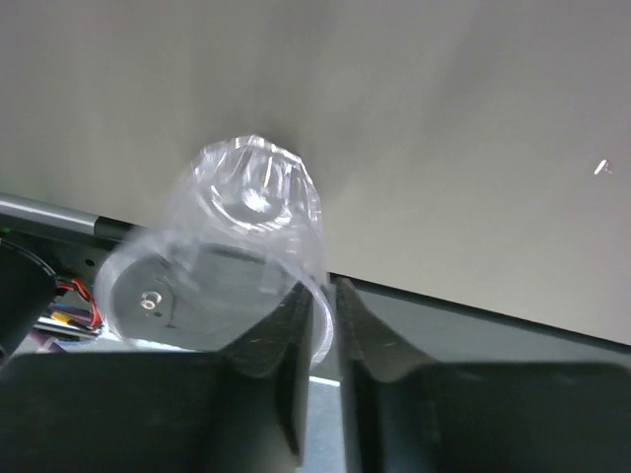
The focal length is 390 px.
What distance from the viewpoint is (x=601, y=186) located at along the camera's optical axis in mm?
196

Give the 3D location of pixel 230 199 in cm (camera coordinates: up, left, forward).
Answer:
(2.0, 4.7, 20.0)

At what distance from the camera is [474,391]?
0.03 meters

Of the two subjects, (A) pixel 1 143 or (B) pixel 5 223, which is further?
(B) pixel 5 223

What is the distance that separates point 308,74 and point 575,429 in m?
0.17

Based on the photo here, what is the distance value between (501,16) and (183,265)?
21.1 cm

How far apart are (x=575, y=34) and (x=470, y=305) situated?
0.567ft

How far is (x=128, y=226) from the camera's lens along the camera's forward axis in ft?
0.78

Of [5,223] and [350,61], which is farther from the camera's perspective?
[5,223]

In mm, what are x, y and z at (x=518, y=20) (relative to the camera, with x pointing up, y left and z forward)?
(85, -77, 149)

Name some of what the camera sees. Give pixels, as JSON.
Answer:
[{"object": "small clear glass", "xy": [237, 226]}]

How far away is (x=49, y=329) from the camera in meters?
0.31

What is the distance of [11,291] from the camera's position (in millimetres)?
219

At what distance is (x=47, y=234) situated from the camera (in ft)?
0.77

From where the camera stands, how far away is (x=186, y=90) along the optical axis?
17.7cm

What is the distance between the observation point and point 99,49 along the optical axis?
166 millimetres

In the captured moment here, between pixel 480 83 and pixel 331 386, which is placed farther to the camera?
pixel 331 386

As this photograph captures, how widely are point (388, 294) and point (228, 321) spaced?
0.12m
